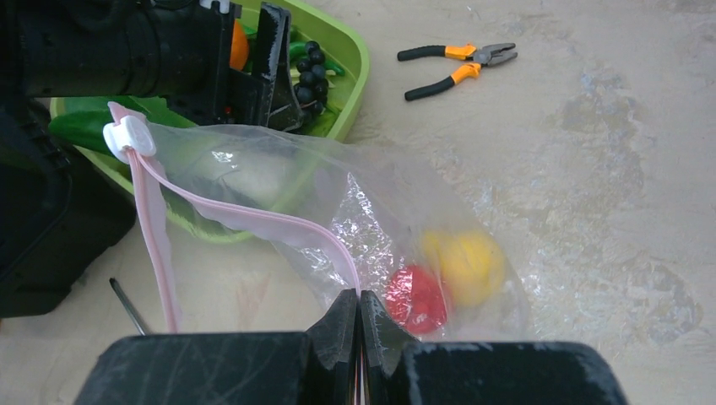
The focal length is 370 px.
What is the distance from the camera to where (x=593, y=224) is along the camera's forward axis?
1.254 ft

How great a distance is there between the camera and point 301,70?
421 mm

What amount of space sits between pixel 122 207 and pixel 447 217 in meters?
0.396

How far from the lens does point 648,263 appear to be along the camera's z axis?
365mm

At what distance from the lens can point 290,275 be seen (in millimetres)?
423

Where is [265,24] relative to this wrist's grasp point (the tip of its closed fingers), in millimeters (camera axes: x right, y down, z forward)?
(-67, -164, 109)

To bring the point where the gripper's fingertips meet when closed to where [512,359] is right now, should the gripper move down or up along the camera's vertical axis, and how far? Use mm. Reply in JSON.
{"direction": "up", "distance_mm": 22}

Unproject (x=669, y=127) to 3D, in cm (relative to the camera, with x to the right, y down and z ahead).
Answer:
(33.3, -8.6, 39.5)

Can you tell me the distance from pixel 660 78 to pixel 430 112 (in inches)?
10.23

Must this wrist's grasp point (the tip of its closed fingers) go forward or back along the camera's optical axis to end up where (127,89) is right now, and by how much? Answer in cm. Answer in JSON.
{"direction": "forward", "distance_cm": 7.7}

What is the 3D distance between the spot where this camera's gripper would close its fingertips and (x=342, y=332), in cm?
5.4

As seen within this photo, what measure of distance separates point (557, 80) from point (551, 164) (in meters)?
0.107

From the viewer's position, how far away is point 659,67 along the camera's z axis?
16.27 inches

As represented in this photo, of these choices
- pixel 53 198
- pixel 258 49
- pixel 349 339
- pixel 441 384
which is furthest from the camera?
pixel 53 198

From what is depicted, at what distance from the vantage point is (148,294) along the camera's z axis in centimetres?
44.7

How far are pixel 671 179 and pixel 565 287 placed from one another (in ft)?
0.533

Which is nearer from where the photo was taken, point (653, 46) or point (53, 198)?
point (53, 198)

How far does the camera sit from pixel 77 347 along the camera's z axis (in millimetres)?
445

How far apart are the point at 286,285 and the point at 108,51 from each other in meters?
0.287

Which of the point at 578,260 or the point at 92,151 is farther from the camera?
the point at 92,151

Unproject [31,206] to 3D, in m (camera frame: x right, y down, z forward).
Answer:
(-0.319, -0.001, 0.347)

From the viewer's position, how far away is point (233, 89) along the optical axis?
0.909 feet

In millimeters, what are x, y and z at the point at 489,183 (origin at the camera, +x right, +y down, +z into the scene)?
(140, -26, 412)

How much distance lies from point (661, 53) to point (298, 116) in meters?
0.421

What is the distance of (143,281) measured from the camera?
1.485 ft

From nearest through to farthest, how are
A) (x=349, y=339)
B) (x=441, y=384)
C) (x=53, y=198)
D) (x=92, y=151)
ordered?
1. (x=441, y=384)
2. (x=349, y=339)
3. (x=53, y=198)
4. (x=92, y=151)

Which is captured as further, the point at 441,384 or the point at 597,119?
the point at 597,119
